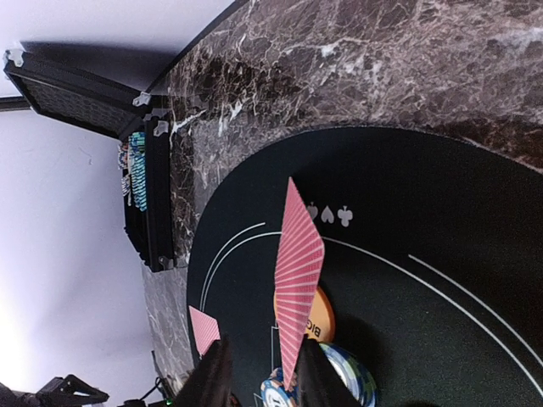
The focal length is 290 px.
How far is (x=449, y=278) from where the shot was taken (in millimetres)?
86

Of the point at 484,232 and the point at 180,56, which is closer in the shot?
the point at 484,232

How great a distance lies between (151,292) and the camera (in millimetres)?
591

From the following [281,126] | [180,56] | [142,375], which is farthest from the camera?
[142,375]

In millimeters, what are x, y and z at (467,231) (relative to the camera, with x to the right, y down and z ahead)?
(68, 9, 80)

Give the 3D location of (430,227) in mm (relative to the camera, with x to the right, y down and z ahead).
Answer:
(60, 8, 92)

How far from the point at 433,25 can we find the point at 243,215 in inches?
6.41

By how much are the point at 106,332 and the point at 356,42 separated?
868 mm

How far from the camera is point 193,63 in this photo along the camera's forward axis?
281 mm

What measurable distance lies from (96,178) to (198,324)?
50.8 centimetres

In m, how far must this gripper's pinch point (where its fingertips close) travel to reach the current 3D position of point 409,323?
0.058

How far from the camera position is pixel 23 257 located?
54.4cm

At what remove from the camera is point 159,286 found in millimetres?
503

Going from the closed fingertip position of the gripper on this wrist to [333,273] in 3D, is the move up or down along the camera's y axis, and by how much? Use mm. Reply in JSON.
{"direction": "up", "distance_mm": 18}

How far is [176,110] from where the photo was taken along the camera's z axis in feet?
1.104

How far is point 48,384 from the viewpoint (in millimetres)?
274

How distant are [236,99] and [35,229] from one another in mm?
659

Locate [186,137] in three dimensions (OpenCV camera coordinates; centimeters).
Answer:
(-8.5, -7.3, 30.8)

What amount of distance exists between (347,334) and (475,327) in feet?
0.214

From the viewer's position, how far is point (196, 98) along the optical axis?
276 mm

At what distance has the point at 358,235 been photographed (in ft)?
0.399

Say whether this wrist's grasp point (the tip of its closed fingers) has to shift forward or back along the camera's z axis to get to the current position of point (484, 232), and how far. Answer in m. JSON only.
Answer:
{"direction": "back", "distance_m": 0.019}

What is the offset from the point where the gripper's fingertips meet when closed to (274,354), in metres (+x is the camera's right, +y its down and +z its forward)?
(0.007, 0.053, 0.091)

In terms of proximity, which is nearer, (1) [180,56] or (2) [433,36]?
(2) [433,36]

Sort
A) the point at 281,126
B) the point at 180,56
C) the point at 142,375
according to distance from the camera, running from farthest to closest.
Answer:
the point at 142,375, the point at 180,56, the point at 281,126

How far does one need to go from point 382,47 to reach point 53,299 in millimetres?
836

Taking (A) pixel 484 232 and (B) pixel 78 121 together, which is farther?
(B) pixel 78 121
